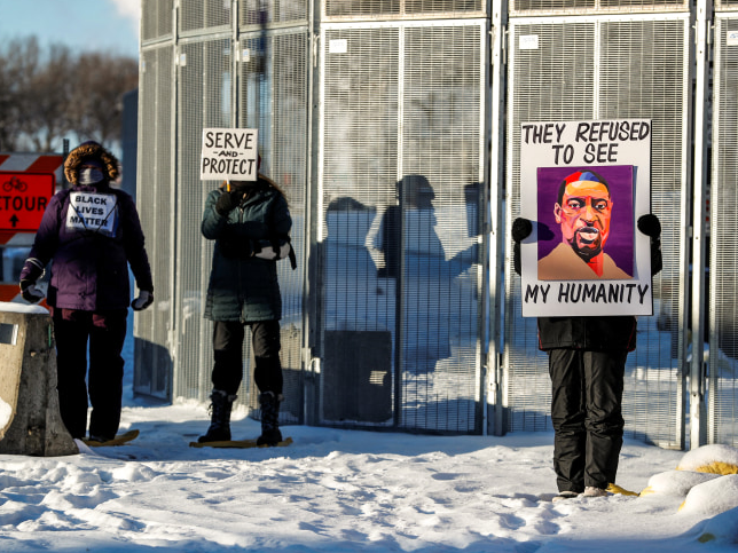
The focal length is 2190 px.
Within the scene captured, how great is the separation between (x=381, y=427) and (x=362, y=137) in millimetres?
2236

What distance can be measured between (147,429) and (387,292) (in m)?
2.11

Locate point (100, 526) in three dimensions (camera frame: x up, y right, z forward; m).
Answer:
(-1.14, -1.23, 9.99)

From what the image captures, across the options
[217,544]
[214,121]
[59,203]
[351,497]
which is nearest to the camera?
[217,544]

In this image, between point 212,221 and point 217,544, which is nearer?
point 217,544

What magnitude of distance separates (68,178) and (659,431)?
467 cm

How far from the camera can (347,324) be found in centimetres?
1697

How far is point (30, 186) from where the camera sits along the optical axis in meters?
17.3

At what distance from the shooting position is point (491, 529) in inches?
393

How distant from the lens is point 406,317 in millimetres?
16660

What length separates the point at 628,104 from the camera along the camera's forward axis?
1591 cm

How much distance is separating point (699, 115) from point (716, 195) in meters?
0.59

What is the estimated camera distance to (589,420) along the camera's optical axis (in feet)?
37.0

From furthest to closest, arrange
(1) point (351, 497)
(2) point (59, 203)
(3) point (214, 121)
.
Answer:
(3) point (214, 121), (2) point (59, 203), (1) point (351, 497)

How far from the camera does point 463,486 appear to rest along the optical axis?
41.0ft

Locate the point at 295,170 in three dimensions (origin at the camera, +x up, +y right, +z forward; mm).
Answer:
(837, -581, 17166)

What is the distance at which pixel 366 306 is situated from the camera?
16.8m

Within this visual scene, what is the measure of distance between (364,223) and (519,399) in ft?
5.95

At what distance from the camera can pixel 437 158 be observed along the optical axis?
54.1 feet

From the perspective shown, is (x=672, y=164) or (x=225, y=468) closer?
(x=225, y=468)

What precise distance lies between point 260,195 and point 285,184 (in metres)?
1.85

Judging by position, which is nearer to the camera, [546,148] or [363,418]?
[546,148]

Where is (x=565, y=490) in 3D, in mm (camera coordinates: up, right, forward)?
(-1120, 1027, 11442)
